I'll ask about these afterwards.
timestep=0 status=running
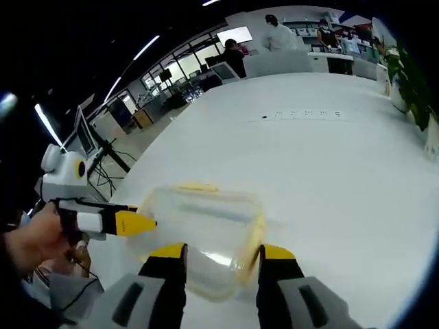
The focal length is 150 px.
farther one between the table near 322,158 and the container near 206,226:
the table
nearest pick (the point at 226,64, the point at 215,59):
the point at 226,64
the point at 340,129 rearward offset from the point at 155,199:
1.4 inches
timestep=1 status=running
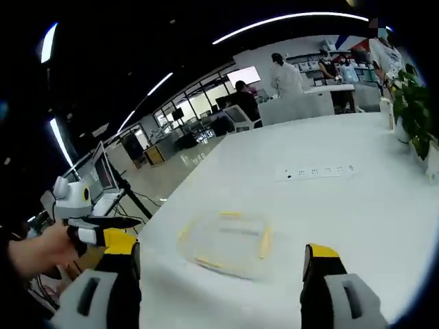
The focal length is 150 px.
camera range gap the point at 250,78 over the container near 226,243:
81.4 inches
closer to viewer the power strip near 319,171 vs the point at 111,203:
the power strip near 319,171
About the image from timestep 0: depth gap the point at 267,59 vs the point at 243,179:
15.9 inches
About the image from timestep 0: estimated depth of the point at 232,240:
5.6 inches
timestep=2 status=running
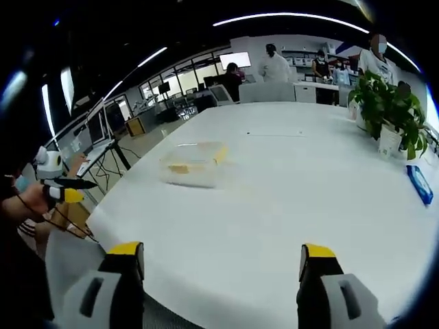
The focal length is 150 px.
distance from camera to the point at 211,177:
14.3 inches
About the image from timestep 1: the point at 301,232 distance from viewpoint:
9.7 inches
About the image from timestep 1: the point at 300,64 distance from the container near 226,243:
200.3 inches
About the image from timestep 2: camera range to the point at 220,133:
24.5 inches
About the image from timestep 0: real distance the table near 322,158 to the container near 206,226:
8.7 inches
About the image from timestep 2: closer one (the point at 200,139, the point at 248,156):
the point at 248,156
